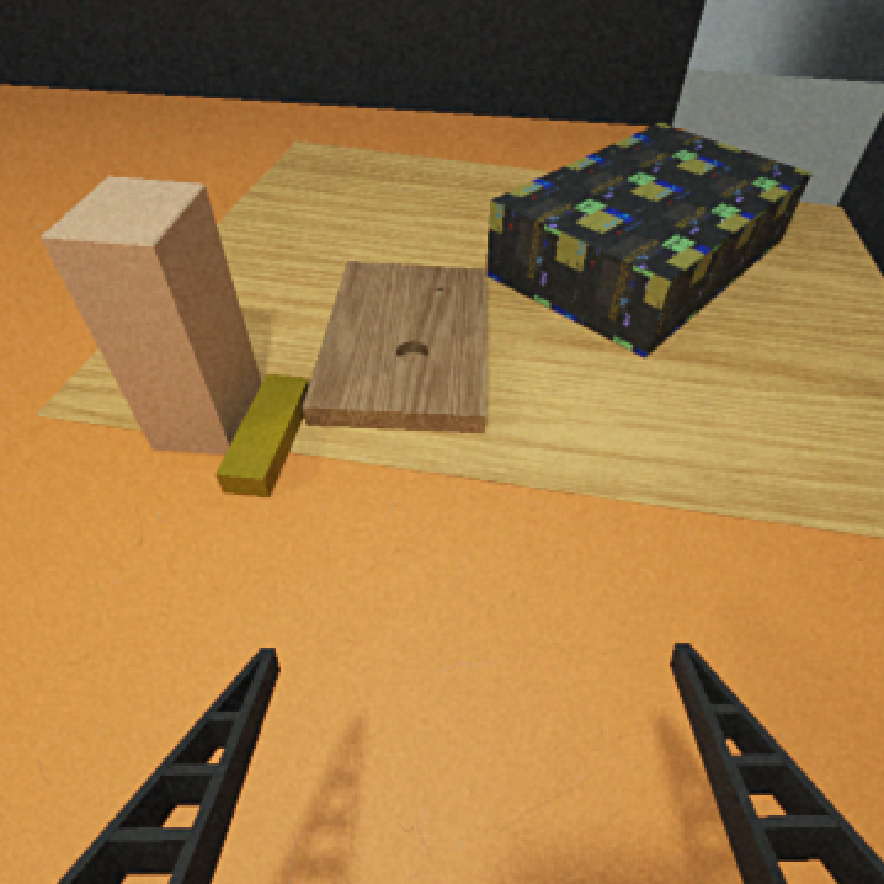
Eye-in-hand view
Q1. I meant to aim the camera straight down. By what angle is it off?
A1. 44°

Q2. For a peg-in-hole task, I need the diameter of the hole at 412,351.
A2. 0.8 inches

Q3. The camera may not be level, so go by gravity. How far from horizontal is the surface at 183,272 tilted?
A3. 90°

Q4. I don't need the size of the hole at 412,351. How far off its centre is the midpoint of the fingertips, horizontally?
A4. 9.0 inches

